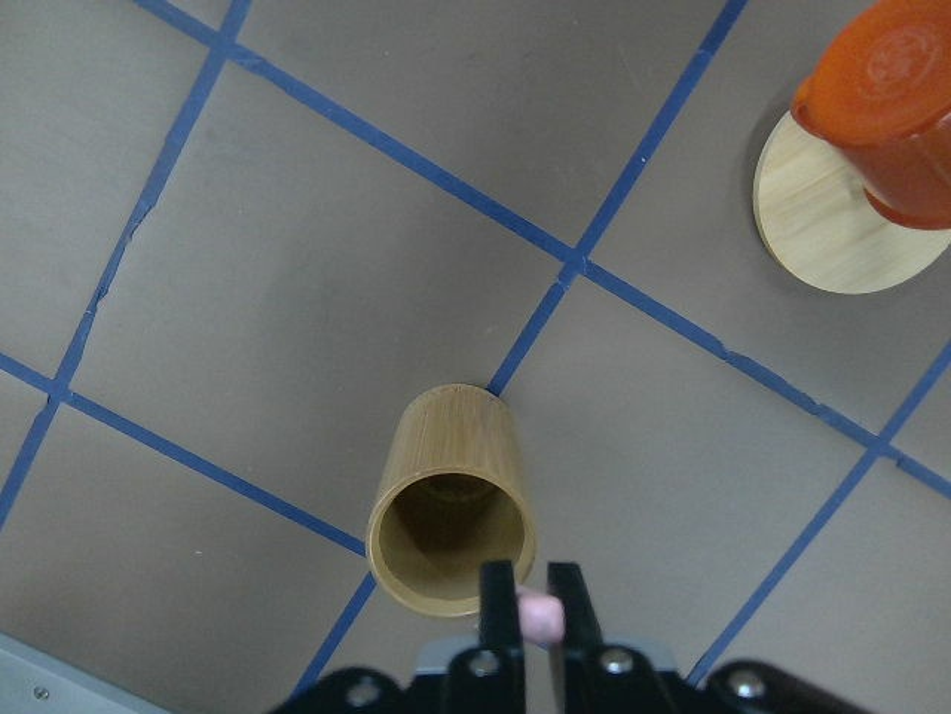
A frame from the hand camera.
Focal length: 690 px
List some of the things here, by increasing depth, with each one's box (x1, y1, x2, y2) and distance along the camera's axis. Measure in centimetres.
1. orange cup: [791, 0, 951, 229], 25.4 cm
2. round wooden coaster: [753, 113, 951, 295], 40.3 cm
3. wooden cup: [367, 384, 536, 617], 44.6 cm

